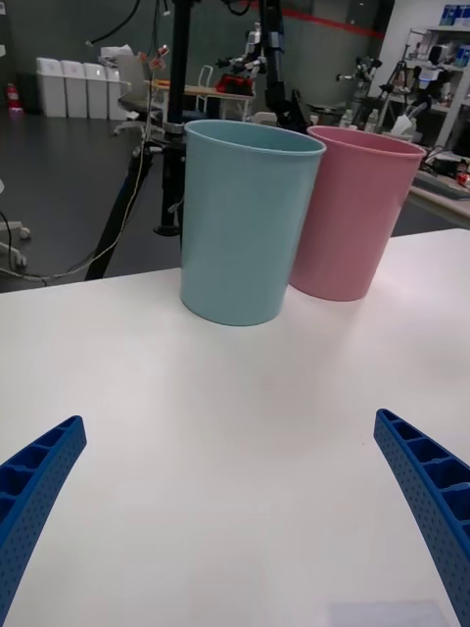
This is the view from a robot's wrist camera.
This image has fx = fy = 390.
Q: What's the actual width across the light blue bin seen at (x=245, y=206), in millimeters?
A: 141
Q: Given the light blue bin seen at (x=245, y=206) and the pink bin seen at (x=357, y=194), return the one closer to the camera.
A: light blue bin
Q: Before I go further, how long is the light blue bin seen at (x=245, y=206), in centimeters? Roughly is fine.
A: 26
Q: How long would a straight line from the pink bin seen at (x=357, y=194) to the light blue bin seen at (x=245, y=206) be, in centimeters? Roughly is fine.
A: 18
